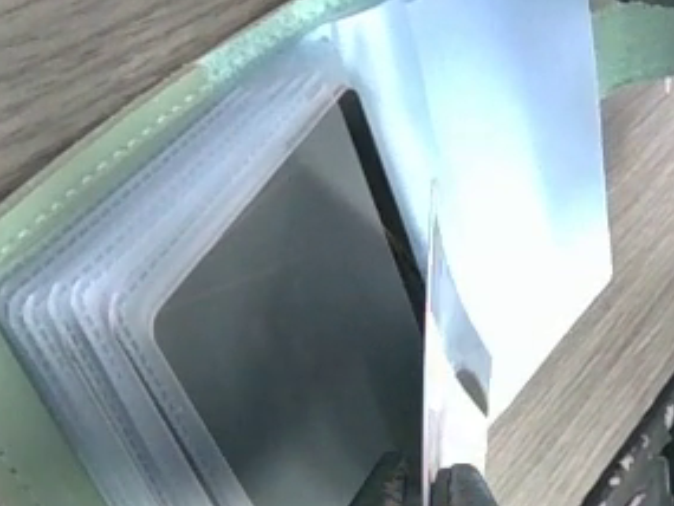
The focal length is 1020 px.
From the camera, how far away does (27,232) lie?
0.12 meters

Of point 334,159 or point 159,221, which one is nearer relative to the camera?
point 159,221

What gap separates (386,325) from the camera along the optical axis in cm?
15.7

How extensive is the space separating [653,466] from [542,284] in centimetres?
13.5

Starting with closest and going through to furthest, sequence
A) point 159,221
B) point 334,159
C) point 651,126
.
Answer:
point 159,221
point 334,159
point 651,126

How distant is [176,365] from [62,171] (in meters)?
0.03

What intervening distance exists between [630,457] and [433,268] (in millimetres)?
163

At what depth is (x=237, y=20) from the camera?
154mm

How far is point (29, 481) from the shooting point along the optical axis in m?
0.13

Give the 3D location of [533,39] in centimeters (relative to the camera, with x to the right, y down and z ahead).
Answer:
(3.7, -3.9, 19.1)

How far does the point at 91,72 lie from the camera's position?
0.445ft

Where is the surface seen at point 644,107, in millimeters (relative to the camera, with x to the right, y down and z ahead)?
(83, -39, 272)

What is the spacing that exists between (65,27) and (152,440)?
5.2 cm

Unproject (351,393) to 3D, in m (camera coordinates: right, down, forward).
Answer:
(0.002, 0.021, 0.153)

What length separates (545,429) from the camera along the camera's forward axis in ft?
0.82

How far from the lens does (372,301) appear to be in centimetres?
15.4

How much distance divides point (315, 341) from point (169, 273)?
0.090ft

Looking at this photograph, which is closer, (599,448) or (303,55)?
(303,55)

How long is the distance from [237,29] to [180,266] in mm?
43

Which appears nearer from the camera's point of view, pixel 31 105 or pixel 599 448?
pixel 31 105

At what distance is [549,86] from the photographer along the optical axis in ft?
0.65

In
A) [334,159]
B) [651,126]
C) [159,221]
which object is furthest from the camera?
[651,126]

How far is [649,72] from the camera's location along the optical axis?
234 mm
